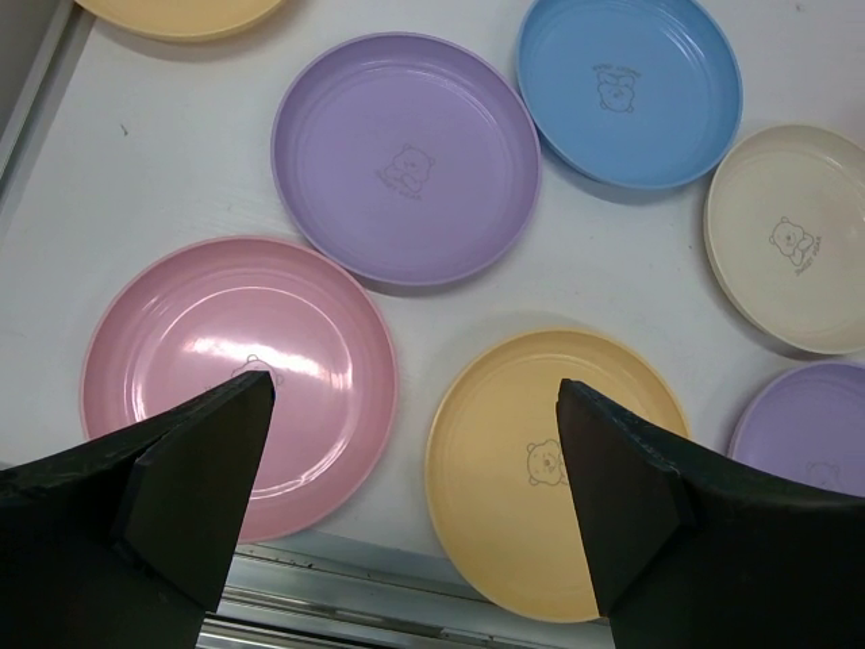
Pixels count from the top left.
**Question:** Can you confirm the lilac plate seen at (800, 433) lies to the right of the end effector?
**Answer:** Yes.

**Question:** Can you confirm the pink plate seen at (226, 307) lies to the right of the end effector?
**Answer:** No.

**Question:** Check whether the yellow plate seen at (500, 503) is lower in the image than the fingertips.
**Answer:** Yes.

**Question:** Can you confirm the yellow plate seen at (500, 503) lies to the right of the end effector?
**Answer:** Yes.

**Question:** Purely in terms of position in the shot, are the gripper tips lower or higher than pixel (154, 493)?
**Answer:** Higher.

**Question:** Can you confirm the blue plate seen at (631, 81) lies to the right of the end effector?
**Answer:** Yes.

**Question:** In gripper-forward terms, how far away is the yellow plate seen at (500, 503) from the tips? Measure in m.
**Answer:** 0.06 metres.

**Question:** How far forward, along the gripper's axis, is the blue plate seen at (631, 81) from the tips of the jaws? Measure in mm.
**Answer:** 373 millimetres.

